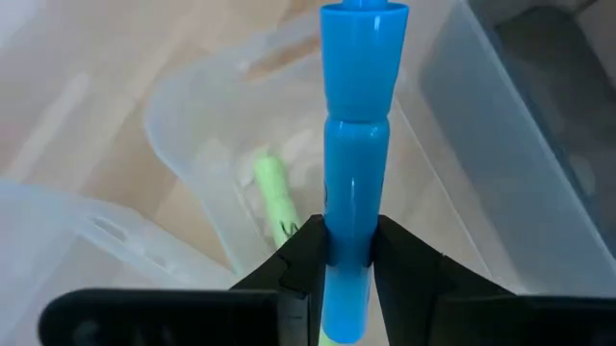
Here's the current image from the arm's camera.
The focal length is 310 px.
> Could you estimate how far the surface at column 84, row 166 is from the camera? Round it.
19cm
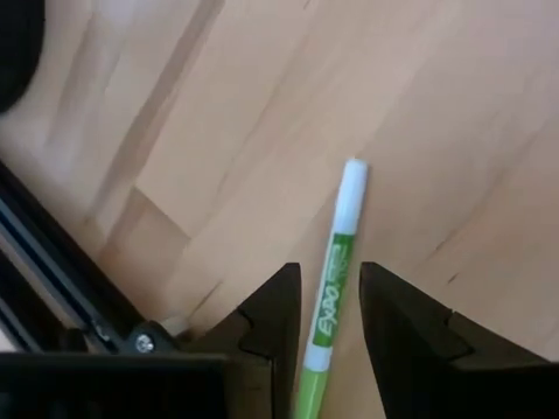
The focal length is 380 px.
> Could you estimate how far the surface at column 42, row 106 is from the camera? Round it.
24cm
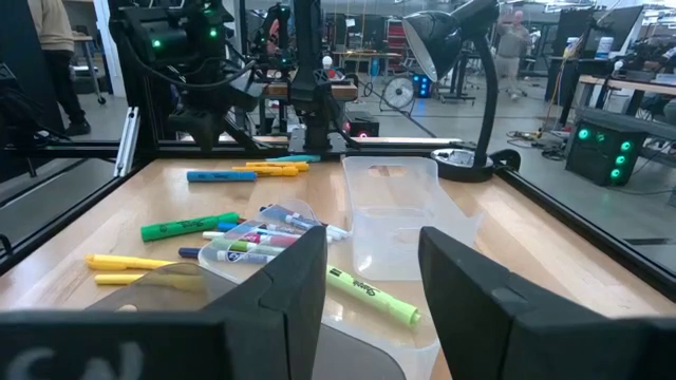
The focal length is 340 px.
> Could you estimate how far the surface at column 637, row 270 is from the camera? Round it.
40cm
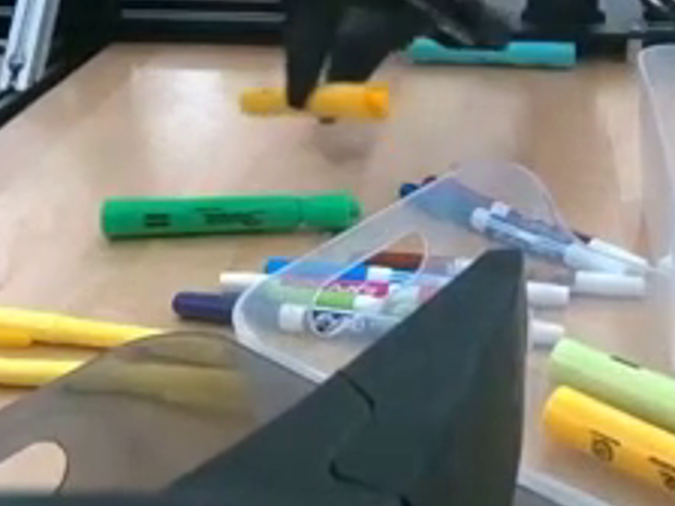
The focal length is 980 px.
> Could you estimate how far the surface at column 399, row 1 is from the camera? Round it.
51cm
